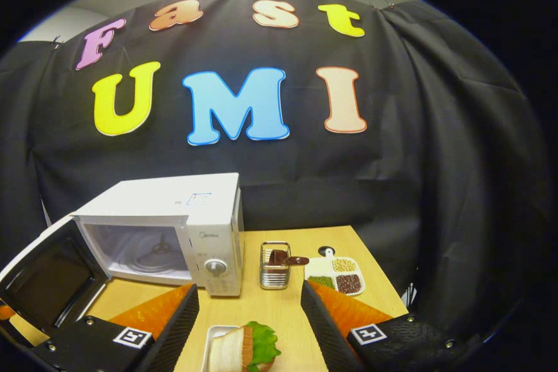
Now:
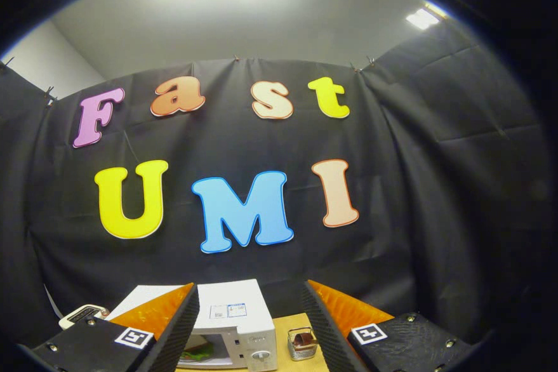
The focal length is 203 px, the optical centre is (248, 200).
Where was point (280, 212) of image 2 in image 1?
[276, 107]
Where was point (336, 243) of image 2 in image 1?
[338, 151]
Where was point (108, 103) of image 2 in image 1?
[110, 31]
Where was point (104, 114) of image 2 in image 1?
[105, 39]
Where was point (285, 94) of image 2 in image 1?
[291, 11]
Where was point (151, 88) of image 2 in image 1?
[151, 13]
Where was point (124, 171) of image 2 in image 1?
[119, 76]
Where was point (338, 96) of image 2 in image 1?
[352, 20]
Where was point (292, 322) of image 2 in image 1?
[272, 236]
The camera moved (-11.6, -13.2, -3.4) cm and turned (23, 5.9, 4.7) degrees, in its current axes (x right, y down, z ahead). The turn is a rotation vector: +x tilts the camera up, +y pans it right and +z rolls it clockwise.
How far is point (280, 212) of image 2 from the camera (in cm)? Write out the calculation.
In image 1: (276, 107)
Lens distortion: too large to triangulate
Depth: about 75.8 cm
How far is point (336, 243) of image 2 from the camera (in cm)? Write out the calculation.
In image 1: (338, 151)
Lens distortion: too large to triangulate
Depth: about 76.7 cm
